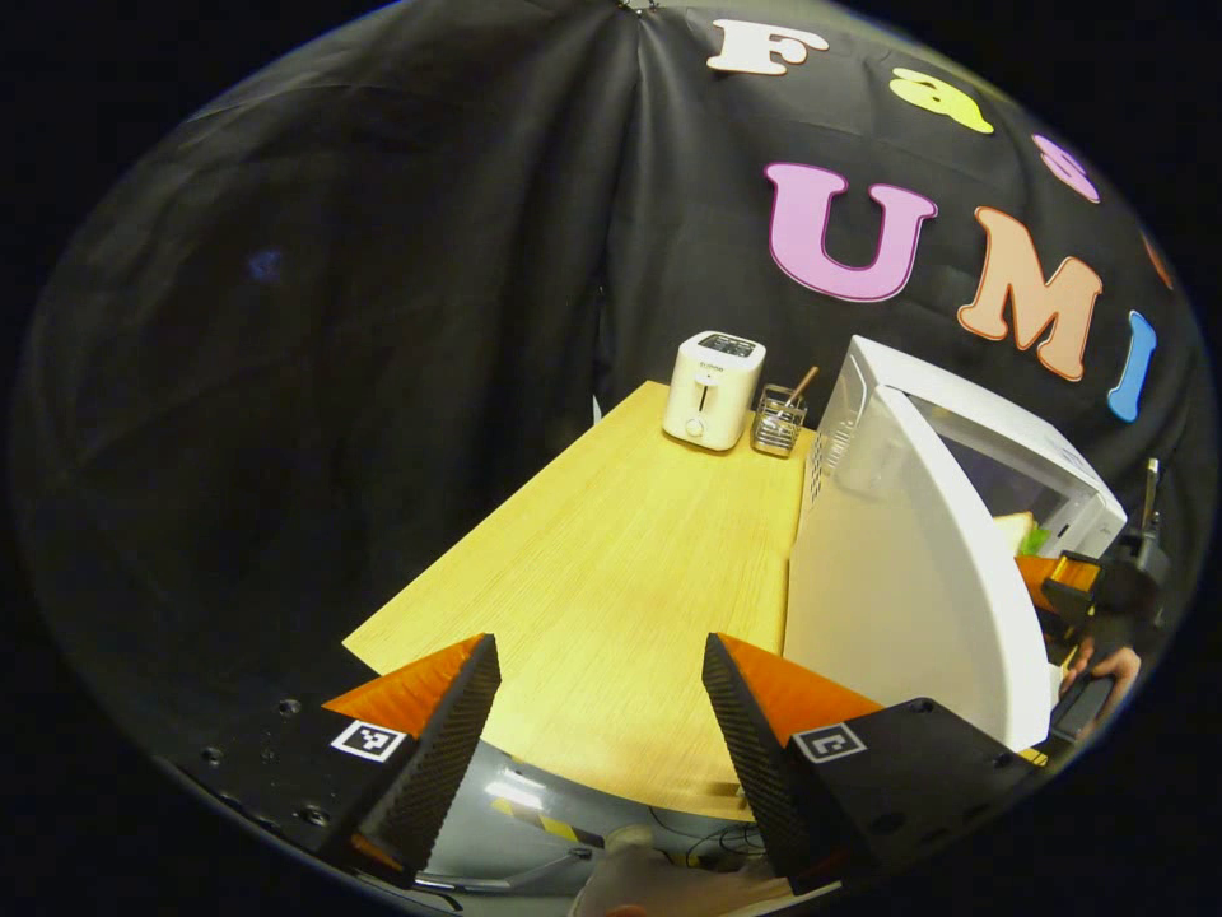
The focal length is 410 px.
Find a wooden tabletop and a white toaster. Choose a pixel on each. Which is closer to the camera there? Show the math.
Wooden tabletop: at (619, 559), depth ≈ 40.9 cm
White toaster: at (716, 387), depth ≈ 56.3 cm
Comparison: 40.9 < 56.3
Closer to the camera: wooden tabletop
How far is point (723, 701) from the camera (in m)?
0.106
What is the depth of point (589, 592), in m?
0.366
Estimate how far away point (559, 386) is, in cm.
82.0
